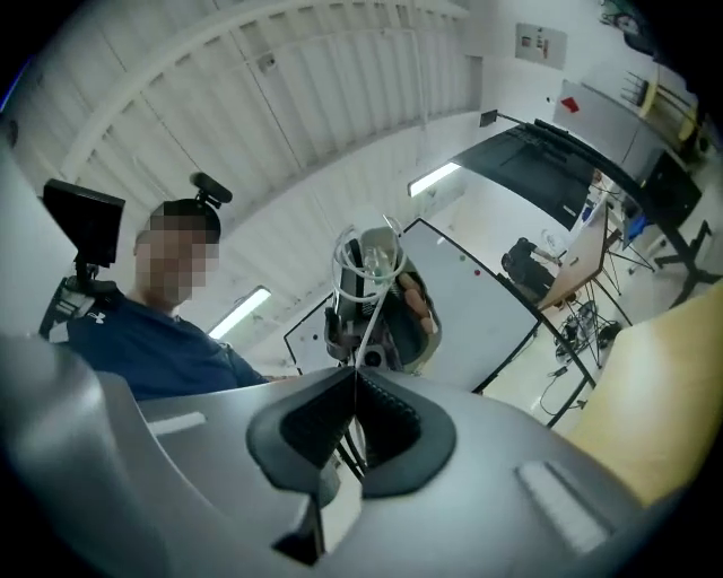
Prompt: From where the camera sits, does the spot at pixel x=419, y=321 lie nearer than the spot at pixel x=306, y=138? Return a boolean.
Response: true

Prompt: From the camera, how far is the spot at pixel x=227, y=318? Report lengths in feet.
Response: ~5.4 ft

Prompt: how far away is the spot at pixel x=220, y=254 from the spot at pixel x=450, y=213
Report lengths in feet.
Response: ~14.2 ft

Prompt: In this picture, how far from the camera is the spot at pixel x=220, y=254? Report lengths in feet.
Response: ~5.0 ft

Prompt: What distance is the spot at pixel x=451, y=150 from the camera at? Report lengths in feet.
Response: ~7.2 ft

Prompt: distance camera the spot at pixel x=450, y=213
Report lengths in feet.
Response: ~11.6 ft

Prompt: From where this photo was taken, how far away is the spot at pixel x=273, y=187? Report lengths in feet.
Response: ~4.6 ft

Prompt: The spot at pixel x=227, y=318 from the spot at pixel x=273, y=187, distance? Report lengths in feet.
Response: ~4.9 ft

